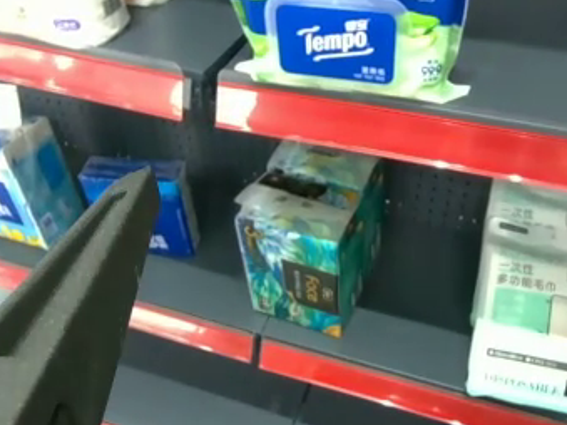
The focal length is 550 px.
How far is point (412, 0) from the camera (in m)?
0.39
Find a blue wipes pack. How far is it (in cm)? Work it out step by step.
Pixel: (353, 27)
Edges: (239, 17), (461, 28)
Span in pixels = √((461 − 239)² + (28 − 17)²) = 222 px
Real span ≈ 17.2 cm
Depth = focal length × real span / span in pixels = 550 × 17.2 / 222 = 42.6 cm
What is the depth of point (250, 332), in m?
0.73
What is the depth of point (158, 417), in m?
0.99
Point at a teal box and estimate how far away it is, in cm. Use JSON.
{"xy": [4, 163], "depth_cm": 72.2}
